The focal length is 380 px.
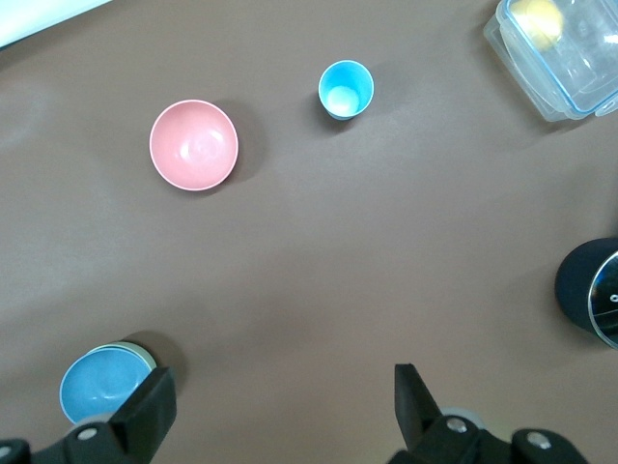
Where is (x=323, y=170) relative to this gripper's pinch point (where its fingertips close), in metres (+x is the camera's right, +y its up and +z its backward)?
(0.030, 0.162, -0.443)

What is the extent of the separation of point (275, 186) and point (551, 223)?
17.92 inches

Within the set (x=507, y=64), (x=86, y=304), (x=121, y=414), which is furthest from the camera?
(x=86, y=304)

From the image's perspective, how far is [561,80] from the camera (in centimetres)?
52.5

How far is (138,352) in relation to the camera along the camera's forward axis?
604 millimetres

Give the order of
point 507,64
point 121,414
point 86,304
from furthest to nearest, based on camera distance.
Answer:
point 86,304, point 507,64, point 121,414

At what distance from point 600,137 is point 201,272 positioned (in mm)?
681

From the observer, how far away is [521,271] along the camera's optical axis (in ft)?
2.017

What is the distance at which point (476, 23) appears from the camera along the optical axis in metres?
0.575

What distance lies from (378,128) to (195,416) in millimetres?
587

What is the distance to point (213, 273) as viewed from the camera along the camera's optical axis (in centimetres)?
63.1

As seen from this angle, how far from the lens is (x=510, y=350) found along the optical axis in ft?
2.069

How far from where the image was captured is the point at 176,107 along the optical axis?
22.23 inches

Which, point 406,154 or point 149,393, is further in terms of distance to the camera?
point 406,154

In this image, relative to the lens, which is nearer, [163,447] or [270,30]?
[270,30]

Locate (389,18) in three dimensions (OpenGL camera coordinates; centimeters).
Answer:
(12.2, 33.4, -57.8)

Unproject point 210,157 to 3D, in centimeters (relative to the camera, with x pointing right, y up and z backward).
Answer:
(-16.3, 12.3, -60.2)

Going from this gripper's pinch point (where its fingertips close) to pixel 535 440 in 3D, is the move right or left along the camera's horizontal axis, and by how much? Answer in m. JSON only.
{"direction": "right", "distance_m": 0.068}

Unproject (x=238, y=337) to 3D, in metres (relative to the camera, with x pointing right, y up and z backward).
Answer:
(-0.126, -0.179, -0.642)

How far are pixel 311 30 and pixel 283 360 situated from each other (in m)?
0.542

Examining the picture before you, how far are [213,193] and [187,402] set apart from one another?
1.219 ft

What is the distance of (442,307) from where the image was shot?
625mm

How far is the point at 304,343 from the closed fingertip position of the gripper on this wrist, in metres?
0.493

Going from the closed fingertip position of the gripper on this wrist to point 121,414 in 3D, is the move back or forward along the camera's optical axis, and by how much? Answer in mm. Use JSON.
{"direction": "back", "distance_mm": 49}

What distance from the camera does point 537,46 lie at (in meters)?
0.513

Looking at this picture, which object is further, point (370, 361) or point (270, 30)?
point (370, 361)

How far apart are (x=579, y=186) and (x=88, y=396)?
0.877 m
